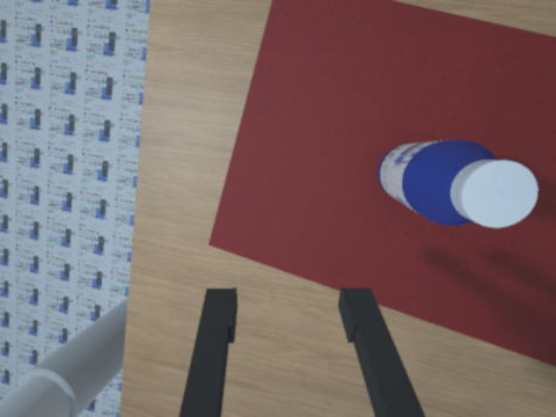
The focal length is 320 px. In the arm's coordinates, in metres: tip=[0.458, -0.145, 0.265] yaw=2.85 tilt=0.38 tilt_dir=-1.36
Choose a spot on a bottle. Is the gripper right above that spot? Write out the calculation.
Bottle: at (469, 190)
Spot straight below the gripper: (310, 208)
Error right in the image: about 0.077 m
Error up in the image: about 0.040 m
Image right, in the arm's axes = (cos(yaw), sin(yaw)) = (cos(2.85), sin(2.85)) = (-0.958, 0.287)
Image up, in the arm's axes = (-sin(yaw), cos(yaw)) = (-0.287, -0.958)
Move = error right * image right + error up * image up = 0.077 * (-0.958, 0.287) + 0.040 * (-0.287, -0.958) = (-0.085, -0.016) m
Target = tip + move = (0.458, -0.145) + (-0.085, -0.016) = (0.373, -0.161) m
Distance to move = sqrt((-0.085)^2 + (-0.016)^2) = 0.086 m
Lined up (within 0.02 m)? 0.086 >= 0.02, so no
